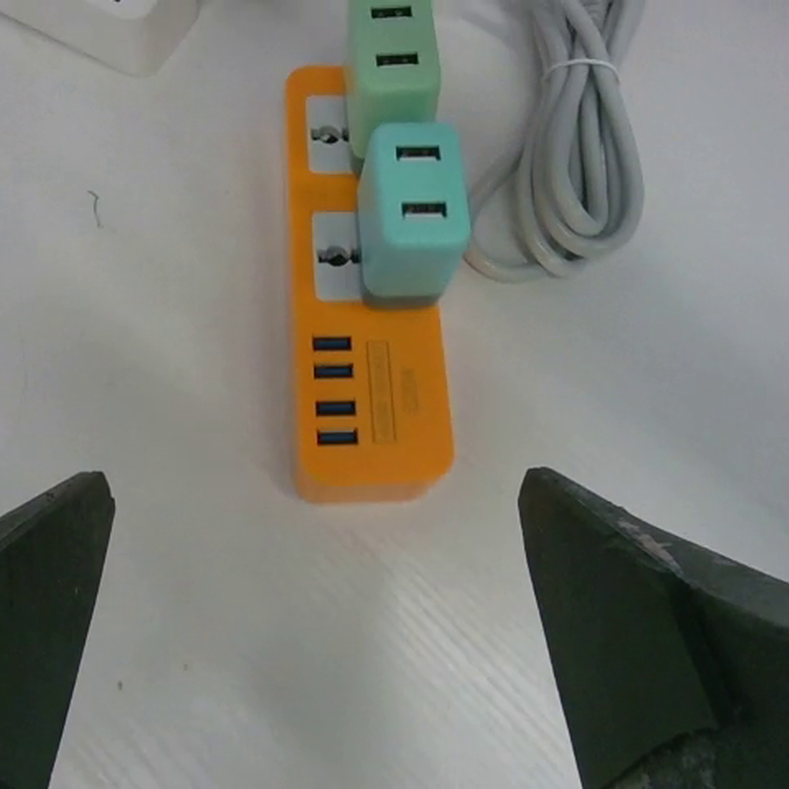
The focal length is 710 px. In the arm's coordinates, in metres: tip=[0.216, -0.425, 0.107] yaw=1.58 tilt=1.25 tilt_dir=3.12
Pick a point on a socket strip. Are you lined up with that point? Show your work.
Socket strip: at (373, 434)
Where the gripper would land, going straight down: (297, 553)
Gap right in the image ≈ 0.021 m
Gap up in the image ≈ 0.031 m
Image right, in the arm's axes = (cos(yaw), sin(yaw)) = (cos(1.58), sin(1.58)) = (-0.009, 1.000)
Image up, in the arm's axes = (-sin(yaw), cos(yaw)) = (-1.000, -0.009)
Move = gap right × image right + gap up × image up = 0.021 × (-0.009, 1.000) + 0.031 × (-1.000, -0.009) = (-0.031, 0.021) m
Goal = tip + move = (0.216, -0.425) + (-0.031, 0.021) = (0.185, -0.404) m
Length of the move = √((-0.031)² + 0.021²) = 0.037 m
Lined up (within 0.02 m)? 0.037 ≥ 0.02, so no
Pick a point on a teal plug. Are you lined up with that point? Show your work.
Teal plug: at (413, 193)
Where the gripper would land, going straight down: (297, 553)
Gap right in the image ≈ 0.028 m
Gap up in the image ≈ 0.085 m
Image right, in the arm's axes = (cos(yaw), sin(yaw)) = (cos(1.58), sin(1.58)) = (-0.009, 1.000)
Image up, in the arm's axes = (-sin(yaw), cos(yaw)) = (-1.000, -0.009)
Move = gap right × image right + gap up × image up = 0.028 × (-0.009, 1.000) + 0.085 × (-1.000, -0.009) = (-0.085, 0.027) m
Goal = tip + move = (0.216, -0.425) + (-0.085, 0.027) = (0.131, -0.398) m
Length of the move = √((-0.085)² + 0.027²) = 0.089 m
Lined up (within 0.02 m)? 0.089 ≥ 0.02, so no
